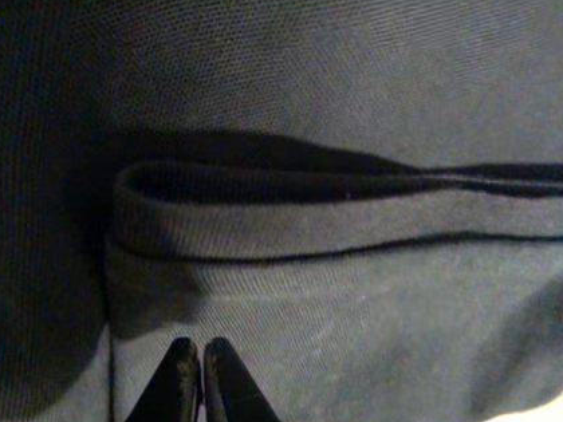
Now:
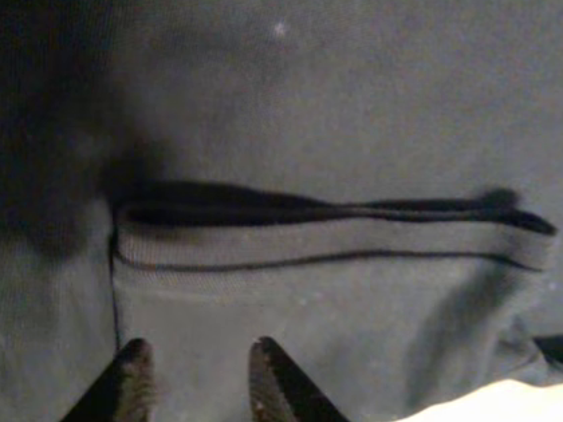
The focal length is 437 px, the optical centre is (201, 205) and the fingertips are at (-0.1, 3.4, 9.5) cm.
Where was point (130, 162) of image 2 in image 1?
[133, 103]
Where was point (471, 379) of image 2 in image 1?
[554, 388]
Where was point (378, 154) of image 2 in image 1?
[486, 101]
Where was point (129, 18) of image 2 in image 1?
out of view
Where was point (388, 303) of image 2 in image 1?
[469, 298]
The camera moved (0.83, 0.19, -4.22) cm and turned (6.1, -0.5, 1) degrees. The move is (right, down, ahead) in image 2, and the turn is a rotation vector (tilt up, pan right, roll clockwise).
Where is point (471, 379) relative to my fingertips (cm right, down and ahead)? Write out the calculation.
Same point in image 1: (554, 388)
Lens distortion: small
Without the rotation = (554, 388) rotated by (-6.1, 0.5, -1) degrees = (583, 440)
Disparity in x = 583 - 471 = 112 px
Pixels from centre = 583 - 201 = 382 px
Depth = (focal length * move right - pixels from centre * move ahead) / disparity = (437 * 0.83 - 382 * (-4.22)) / 112 = (362.71 - (-1612.04)) / 112 = 1974.75 / 112 = 17.6 cm
Right of the camera: about 11.0 cm
Down from the camera: about 7.1 cm
Offset = (right, down, depth) - fingertips = (11.0, 7.1, 17.6) - (-0.1, 3.4, 9.5) = (11.1, 3.7, 8.1) cm
Between the fingers? no
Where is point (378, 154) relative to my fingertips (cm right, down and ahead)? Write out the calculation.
Same point in image 1: (486, 101)
Lens distortion: small
Without the rotation = (486, 101) rotated by (-6.1, 0.5, -1) degrees = (484, 144)
Disparity in x = 484 - 378 = 106 px
Pixels from centre = 484 - 201 = 283 px
Depth = (focal length * move right - pixels from centre * move ahead) / disparity = (437 * 0.83 - 283 * (-4.22)) / 106 = (362.71 - (-1194.26)) / 106 = 1556.97 / 106 = 14.7 cm
Right of the camera = (x - centre x) * depth / focal length = (378 - 201) * 14.7 / 437 = 6.0 cm
Down from the camera = (y - centre y) * depth / focal length = (154 - 205) * 14.7 / 437 = -1.7 cm
Offset = (right, down, depth) - fingertips = (6.0, -1.7, 14.7) - (-0.1, 3.4, 9.5) = (6.1, -5.1, 5.2) cm
Between the fingers? no
